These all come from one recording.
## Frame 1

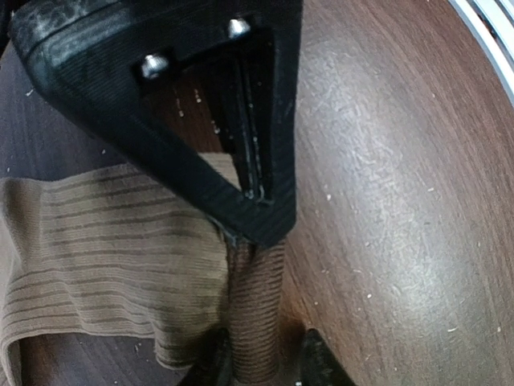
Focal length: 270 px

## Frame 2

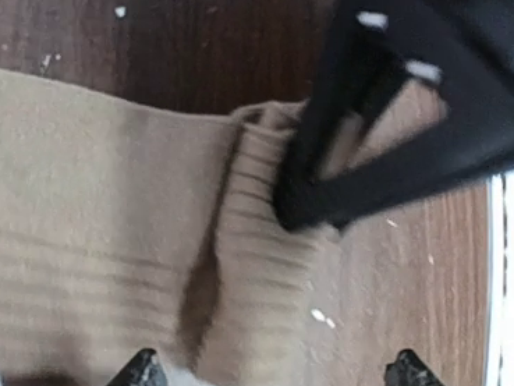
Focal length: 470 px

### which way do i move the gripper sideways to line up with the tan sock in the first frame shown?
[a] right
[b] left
b

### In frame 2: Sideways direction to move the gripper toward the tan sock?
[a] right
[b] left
b

